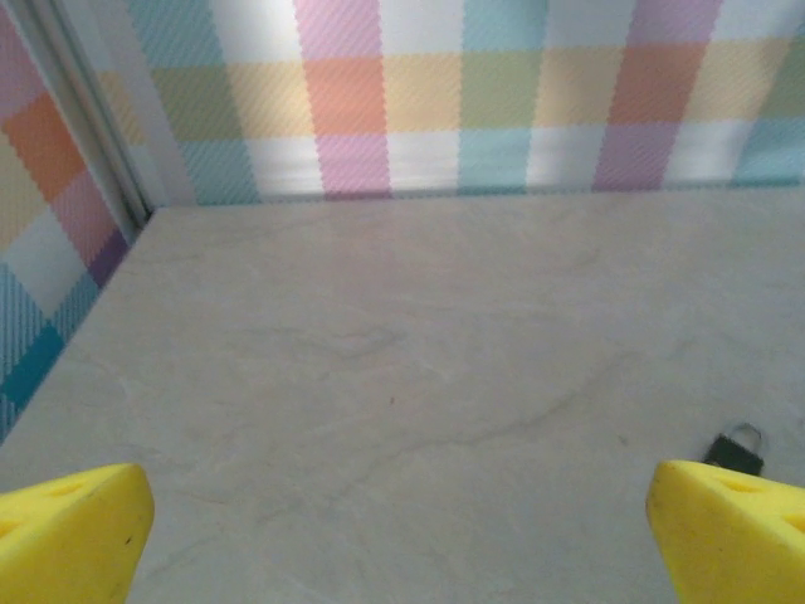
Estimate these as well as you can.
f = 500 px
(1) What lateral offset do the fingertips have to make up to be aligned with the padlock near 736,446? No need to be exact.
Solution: 0.24 metres right
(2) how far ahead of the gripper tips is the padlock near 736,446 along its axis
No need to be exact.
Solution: Approximately 0.20 metres
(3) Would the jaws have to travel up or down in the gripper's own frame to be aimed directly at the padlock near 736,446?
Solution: Down
